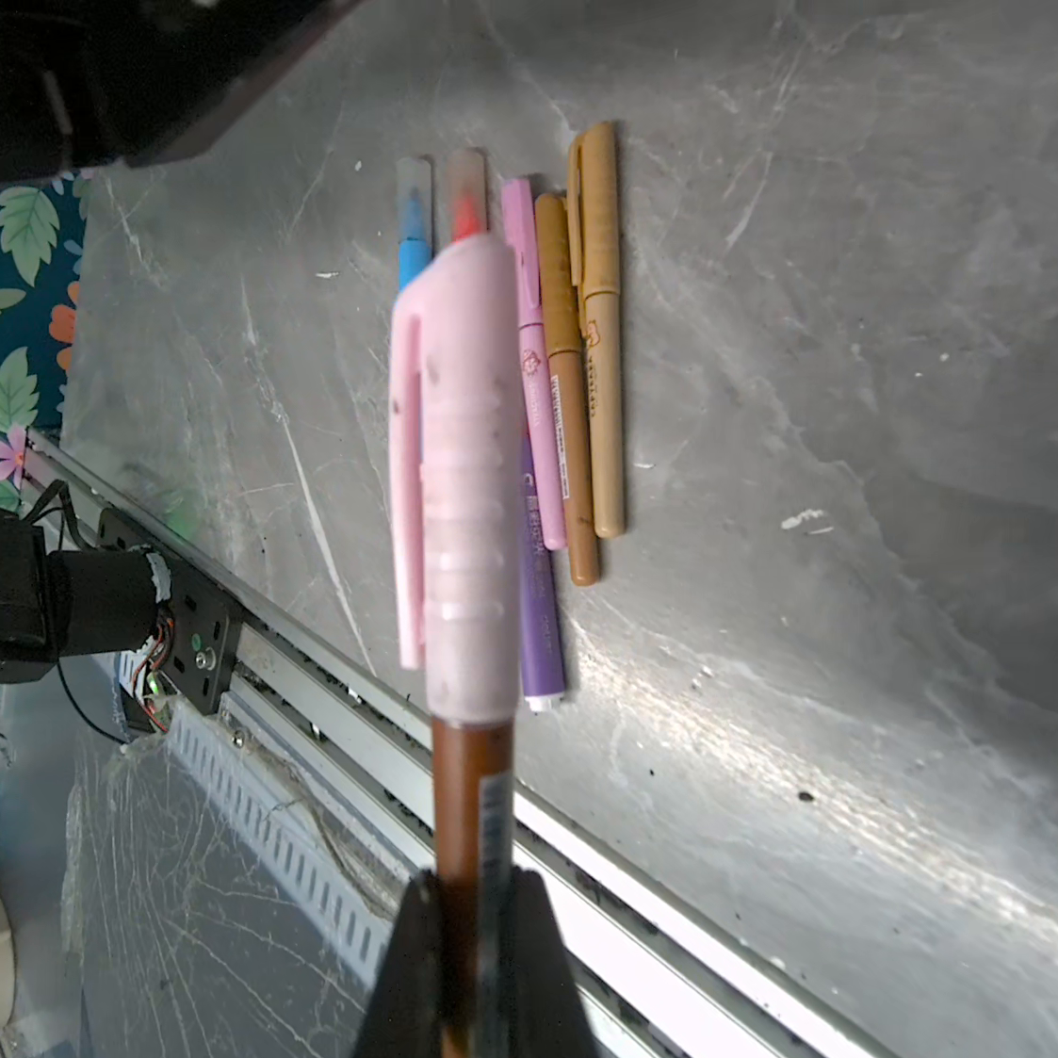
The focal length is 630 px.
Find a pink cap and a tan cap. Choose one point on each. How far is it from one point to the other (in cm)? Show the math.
Pink cap: pixel (461, 471), depth ≈ 7.8 cm
Tan cap: pixel (593, 205), depth ≈ 22.3 cm
Difference across the image ≈ 11.3 cm
Depth difference = 22.3 - 7.8 = 14.5 cm
Straight-line distance = √(difference across the image² + depth difference²) = √(11.3² + 14.5²) = 18.4 cm
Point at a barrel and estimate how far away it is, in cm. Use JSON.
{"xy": [470, 792], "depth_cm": 8.2}
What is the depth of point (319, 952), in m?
0.325
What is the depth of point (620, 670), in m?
0.228
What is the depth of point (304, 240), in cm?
35.1
